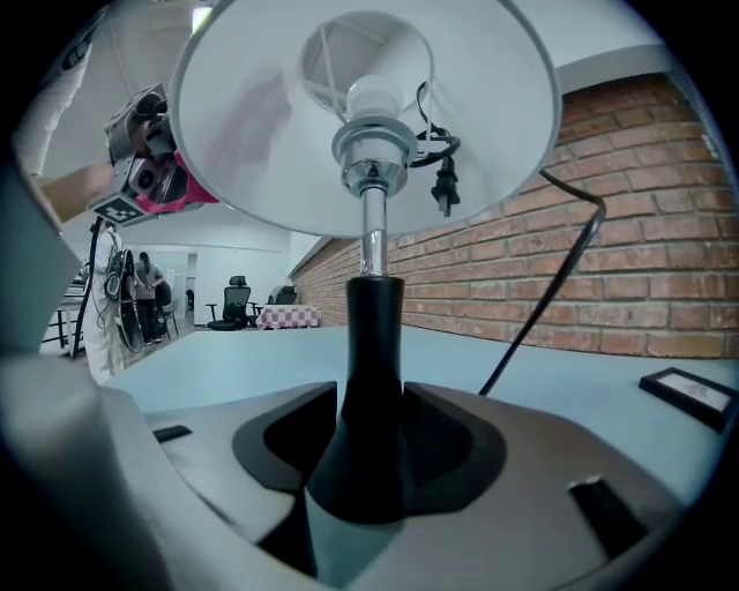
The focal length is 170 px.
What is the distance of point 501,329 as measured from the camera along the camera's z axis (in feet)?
1.341

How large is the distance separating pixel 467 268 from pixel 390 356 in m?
0.535

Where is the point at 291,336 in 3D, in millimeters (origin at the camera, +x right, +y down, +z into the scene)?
(-249, 137, 521)

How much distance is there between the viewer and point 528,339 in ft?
1.126

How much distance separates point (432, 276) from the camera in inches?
24.90

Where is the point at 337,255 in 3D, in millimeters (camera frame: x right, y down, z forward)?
(-281, -343, 1521)

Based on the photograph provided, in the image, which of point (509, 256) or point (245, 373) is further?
point (509, 256)

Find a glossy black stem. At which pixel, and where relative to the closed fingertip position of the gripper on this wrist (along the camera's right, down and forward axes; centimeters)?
(372,346), offset (0.9, -2.6, -2.1)

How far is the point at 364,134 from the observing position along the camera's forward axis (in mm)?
84

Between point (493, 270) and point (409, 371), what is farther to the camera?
point (493, 270)

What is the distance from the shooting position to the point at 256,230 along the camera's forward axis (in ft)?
13.462

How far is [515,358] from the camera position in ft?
0.934

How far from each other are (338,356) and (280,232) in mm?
5079

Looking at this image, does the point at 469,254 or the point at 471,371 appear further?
the point at 469,254

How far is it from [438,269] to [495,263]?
21.1 cm

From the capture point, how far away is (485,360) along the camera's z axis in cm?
29.5

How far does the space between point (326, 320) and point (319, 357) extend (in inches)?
56.83

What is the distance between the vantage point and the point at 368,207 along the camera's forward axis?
0.309 feet
